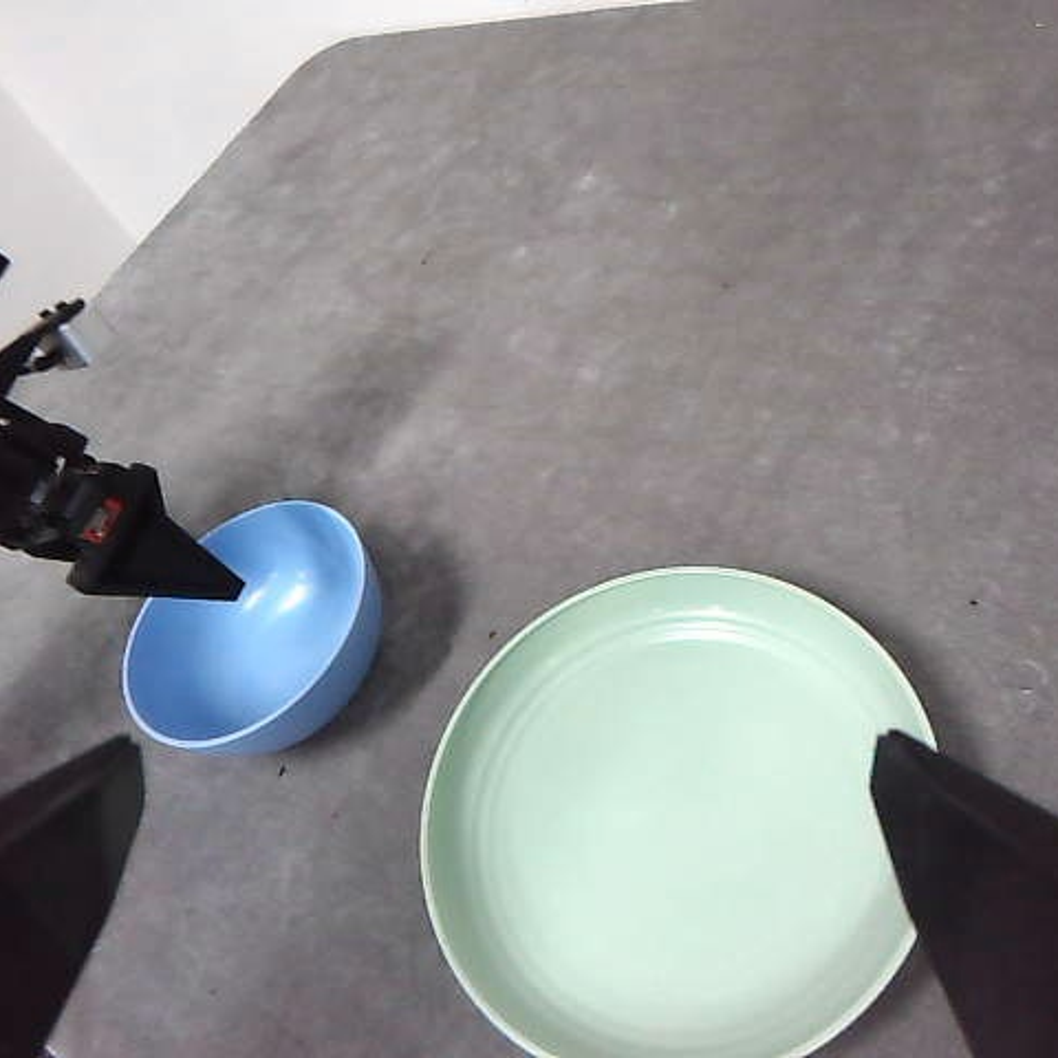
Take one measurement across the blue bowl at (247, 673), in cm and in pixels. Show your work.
True size ≈ 12.8 cm
Edges: (166, 741), (354, 531)
Size in the image = √((354 − 166)² + (741 − 531)²) = 282 px
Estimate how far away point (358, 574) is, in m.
0.482
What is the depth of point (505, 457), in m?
0.541
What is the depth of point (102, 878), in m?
0.112
